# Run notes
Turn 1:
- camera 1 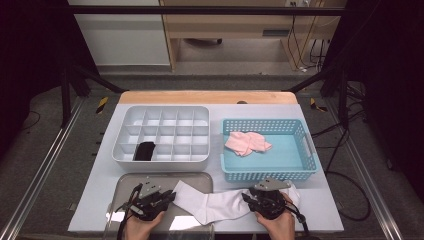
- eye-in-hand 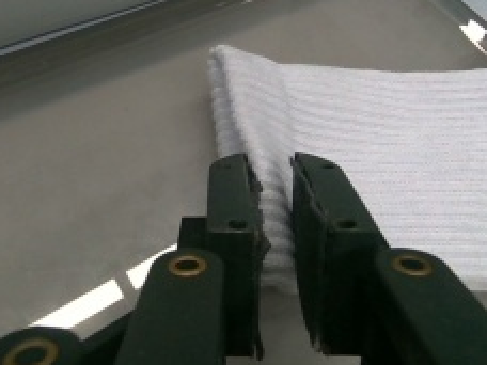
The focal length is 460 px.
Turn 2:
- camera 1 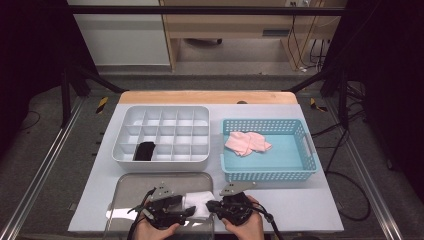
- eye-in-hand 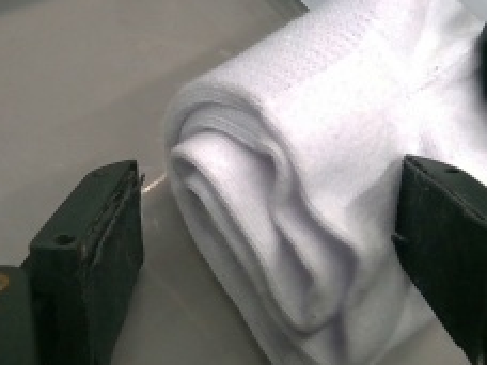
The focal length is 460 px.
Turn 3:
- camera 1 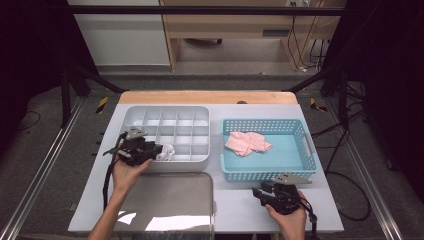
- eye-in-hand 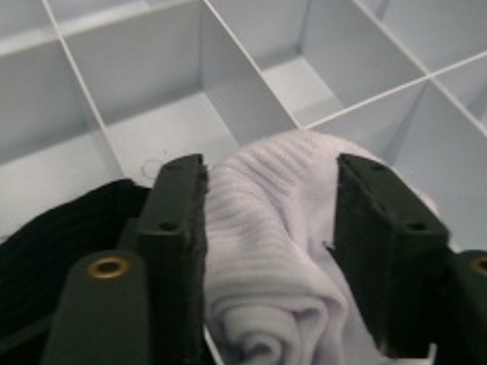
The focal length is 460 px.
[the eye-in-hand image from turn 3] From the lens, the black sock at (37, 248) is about 11.7 centimeters away.
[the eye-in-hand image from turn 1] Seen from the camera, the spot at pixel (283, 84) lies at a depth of 12.3 centimeters.
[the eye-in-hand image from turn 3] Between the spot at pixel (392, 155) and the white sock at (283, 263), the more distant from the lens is the spot at pixel (392, 155).
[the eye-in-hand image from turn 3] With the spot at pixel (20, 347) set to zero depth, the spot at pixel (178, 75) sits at 16.3 centimeters.
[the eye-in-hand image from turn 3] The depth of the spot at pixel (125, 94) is 21.5 centimeters.
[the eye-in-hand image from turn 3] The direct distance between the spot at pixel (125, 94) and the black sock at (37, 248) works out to 11.4 centimeters.
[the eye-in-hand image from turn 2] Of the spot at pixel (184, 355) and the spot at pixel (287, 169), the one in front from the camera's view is the spot at pixel (287, 169).
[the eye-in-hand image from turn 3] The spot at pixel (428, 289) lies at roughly 7.5 centimeters from the camera.
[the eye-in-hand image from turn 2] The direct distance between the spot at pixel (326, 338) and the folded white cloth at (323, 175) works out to 3.7 centimeters.
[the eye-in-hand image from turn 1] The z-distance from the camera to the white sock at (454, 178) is 12.1 centimeters.
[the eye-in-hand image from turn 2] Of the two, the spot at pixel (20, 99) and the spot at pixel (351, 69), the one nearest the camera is the spot at pixel (351, 69).
